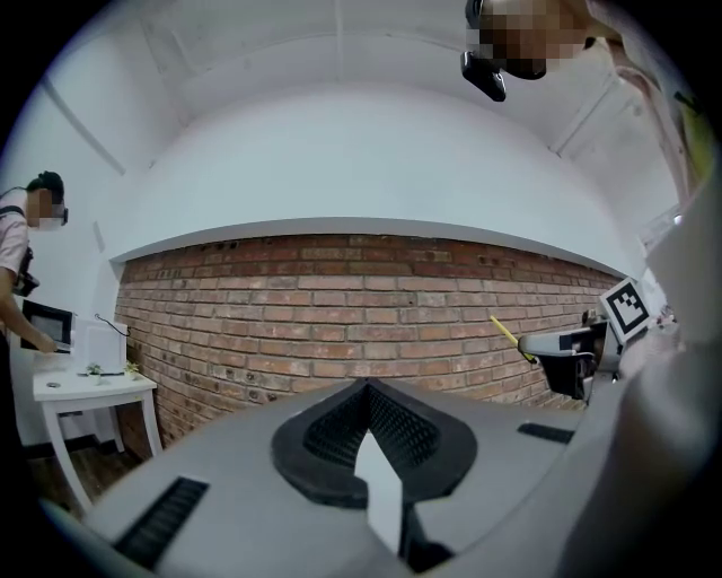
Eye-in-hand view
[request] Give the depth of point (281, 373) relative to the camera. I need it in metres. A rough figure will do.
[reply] 0.51 metres
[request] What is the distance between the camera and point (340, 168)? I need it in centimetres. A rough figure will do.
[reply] 56 centimetres
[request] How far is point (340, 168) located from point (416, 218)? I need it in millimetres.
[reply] 349 millimetres
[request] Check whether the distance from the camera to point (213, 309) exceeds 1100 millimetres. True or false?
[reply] false
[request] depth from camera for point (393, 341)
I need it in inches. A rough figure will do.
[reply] 22 inches
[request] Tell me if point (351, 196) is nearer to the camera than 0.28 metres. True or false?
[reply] false
